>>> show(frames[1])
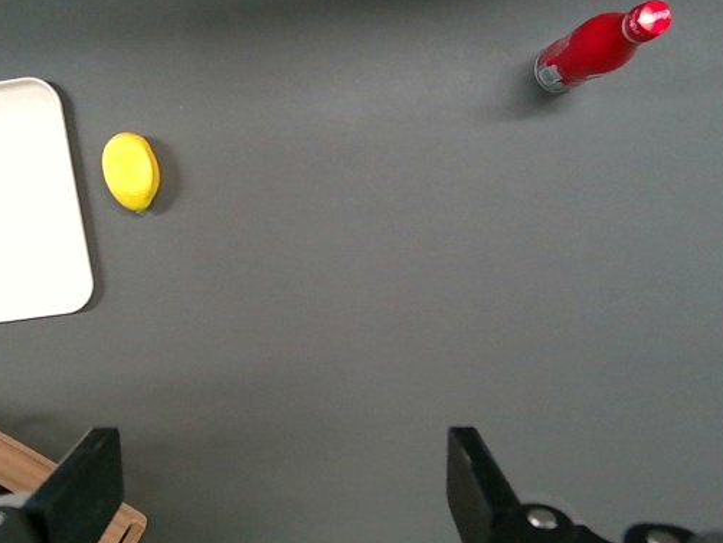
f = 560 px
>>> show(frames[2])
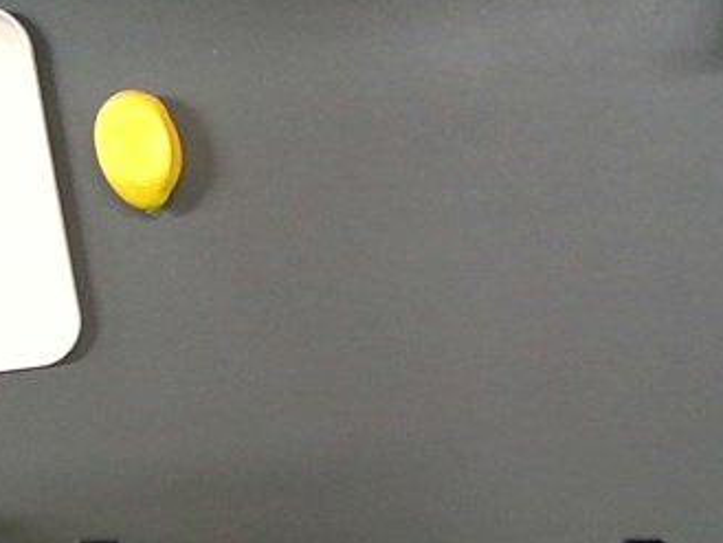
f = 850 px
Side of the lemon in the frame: left.
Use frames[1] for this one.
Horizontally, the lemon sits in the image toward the left.
